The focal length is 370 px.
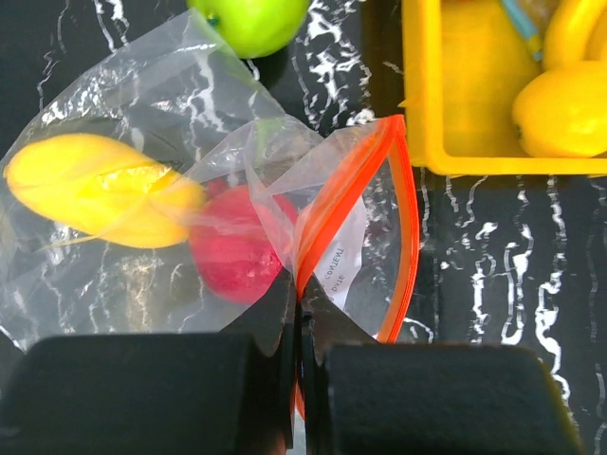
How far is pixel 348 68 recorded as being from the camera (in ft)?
1.014

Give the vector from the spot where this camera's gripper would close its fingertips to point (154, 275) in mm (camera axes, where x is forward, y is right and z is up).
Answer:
(130, -112, -14)

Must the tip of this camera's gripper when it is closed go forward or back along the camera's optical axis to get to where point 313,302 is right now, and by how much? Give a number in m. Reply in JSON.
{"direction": "back", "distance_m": 0.043}

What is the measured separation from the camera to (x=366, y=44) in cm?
31.2

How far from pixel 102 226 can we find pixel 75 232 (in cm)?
2.2

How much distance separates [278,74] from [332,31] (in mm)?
60

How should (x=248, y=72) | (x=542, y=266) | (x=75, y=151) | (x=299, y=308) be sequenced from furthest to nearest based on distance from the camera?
(x=542, y=266) → (x=248, y=72) → (x=75, y=151) → (x=299, y=308)

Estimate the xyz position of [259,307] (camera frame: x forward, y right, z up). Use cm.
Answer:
(10.2, -1.3, -2.1)

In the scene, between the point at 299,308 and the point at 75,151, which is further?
the point at 75,151

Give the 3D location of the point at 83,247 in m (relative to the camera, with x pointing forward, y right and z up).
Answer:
(0.265, -0.160, -0.012)

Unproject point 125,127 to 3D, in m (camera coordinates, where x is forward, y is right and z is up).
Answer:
(0.274, -0.134, 0.077)

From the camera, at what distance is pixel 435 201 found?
0.326 meters

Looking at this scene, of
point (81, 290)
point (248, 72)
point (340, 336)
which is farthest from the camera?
point (248, 72)

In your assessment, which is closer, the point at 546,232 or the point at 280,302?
the point at 280,302

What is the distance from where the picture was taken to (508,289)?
1.121 feet

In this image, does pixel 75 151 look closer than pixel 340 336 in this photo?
No

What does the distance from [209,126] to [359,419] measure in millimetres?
290

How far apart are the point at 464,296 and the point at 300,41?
0.262 metres

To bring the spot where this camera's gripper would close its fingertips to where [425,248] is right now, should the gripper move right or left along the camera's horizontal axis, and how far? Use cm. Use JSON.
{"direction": "right", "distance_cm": 10.8}

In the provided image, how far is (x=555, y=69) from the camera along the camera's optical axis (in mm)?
289

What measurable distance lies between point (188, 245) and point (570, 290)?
1.175 feet

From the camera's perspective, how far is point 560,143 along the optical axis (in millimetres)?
286

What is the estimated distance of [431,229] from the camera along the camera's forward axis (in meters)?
0.325

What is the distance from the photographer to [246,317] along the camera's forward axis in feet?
0.310

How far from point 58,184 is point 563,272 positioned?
43.4 centimetres

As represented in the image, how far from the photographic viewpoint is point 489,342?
1.109 feet

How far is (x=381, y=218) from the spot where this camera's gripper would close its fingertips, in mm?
178
